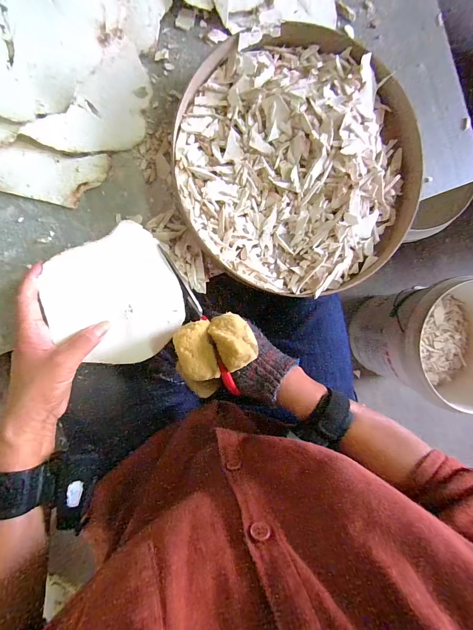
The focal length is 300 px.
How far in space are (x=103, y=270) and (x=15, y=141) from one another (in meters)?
0.17

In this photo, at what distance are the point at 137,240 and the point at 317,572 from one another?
1.043 feet

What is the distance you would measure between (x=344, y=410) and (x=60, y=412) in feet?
0.93

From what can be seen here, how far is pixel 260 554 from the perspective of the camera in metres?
0.18

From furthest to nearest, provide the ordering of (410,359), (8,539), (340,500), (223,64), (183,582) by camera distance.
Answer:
(410,359) → (223,64) → (8,539) → (340,500) → (183,582)

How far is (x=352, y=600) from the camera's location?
0.16 m

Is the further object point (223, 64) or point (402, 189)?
point (402, 189)

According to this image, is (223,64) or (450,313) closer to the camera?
(223,64)

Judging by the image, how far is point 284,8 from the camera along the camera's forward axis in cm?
36.4

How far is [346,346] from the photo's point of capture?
43.6cm

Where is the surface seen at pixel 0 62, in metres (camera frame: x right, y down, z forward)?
(-0.238, -0.255, 0.299)

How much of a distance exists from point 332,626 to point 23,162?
0.47 meters

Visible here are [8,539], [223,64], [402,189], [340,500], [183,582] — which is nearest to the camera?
[183,582]

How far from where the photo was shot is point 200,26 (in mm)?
365

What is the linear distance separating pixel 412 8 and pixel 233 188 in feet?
1.20

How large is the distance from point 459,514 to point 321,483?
0.387 feet

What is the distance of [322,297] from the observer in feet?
1.44

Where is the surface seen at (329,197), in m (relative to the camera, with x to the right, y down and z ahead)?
(0.113, -0.144, 0.363)

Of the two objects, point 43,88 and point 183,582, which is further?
point 43,88

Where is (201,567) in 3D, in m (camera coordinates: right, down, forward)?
(-0.022, 0.156, 0.183)

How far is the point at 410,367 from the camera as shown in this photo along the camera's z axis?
634mm

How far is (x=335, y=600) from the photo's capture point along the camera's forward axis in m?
0.16

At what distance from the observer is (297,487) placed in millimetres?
226
